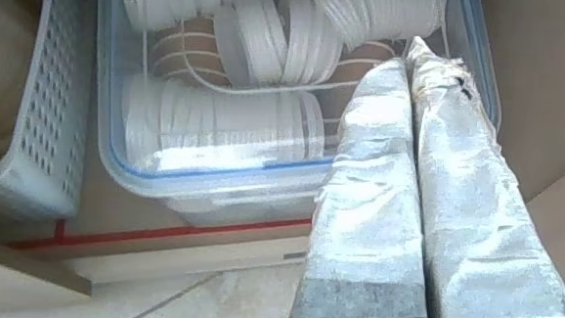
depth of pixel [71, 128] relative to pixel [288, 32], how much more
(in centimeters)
12.2 centimetres
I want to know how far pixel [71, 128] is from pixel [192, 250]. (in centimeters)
16.6 centimetres
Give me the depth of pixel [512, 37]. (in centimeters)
48.3 centimetres
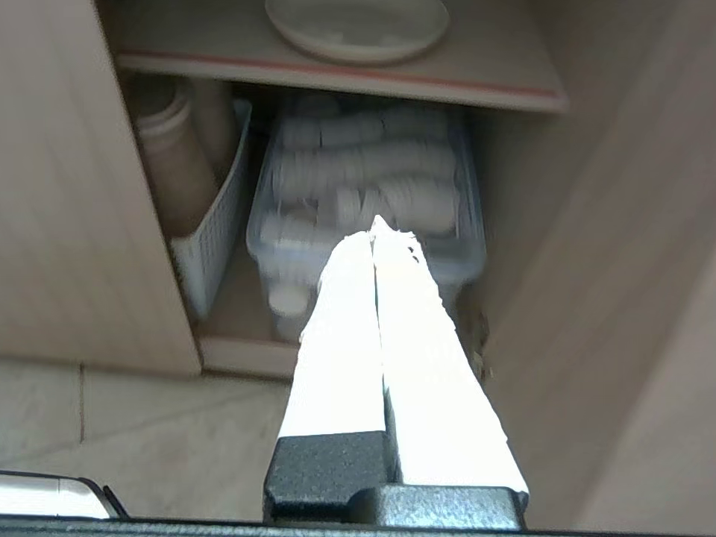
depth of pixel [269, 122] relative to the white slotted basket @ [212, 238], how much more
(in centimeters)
16.7 centimetres
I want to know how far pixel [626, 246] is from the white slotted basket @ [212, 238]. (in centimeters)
52.1 centimetres
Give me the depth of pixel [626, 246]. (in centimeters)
37.3 centimetres
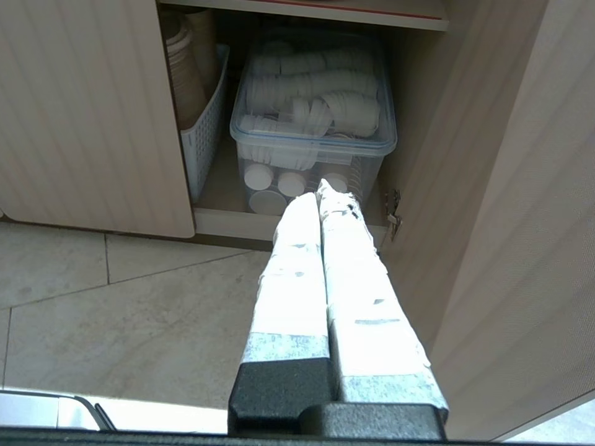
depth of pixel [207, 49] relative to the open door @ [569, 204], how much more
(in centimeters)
47.8 centimetres
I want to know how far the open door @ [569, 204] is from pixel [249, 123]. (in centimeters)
52.6 centimetres
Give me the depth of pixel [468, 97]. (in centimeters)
50.9 centimetres
